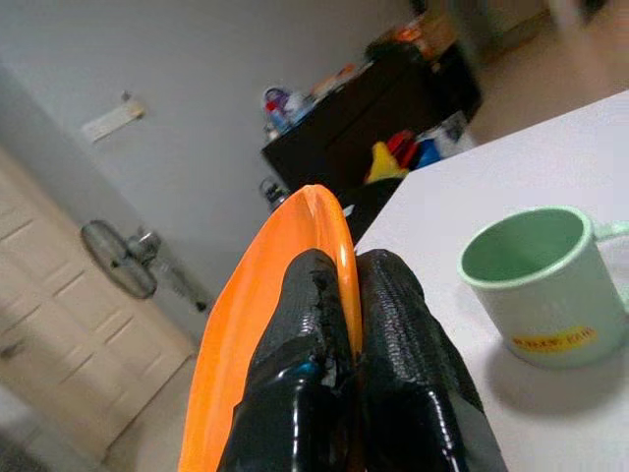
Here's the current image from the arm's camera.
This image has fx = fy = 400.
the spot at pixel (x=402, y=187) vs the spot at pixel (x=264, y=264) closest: spot at pixel (x=264, y=264)
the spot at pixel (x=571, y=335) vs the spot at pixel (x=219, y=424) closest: spot at pixel (x=219, y=424)
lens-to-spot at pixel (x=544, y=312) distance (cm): 23.9
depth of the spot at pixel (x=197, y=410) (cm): 22.1
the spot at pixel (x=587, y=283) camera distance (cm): 23.6
